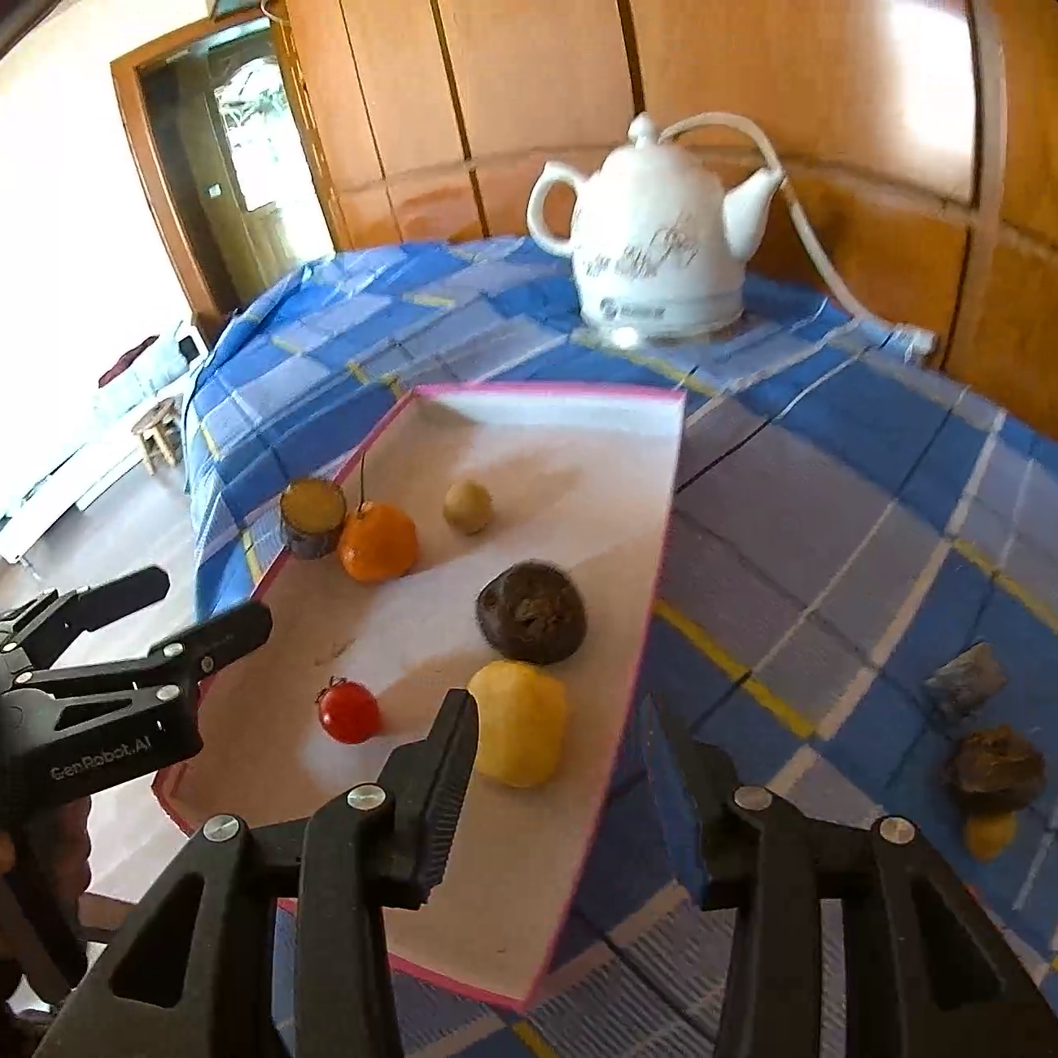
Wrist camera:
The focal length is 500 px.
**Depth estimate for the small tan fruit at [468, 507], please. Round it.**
Roughly 25 centimeters.

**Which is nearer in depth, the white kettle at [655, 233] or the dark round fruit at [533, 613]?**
The dark round fruit.

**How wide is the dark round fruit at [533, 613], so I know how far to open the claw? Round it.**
Roughly 4 centimeters.

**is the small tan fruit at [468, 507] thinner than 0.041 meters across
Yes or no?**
Yes.

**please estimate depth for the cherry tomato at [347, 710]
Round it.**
Roughly 18 centimeters.

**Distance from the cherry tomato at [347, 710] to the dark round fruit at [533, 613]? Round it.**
Roughly 8 centimeters.

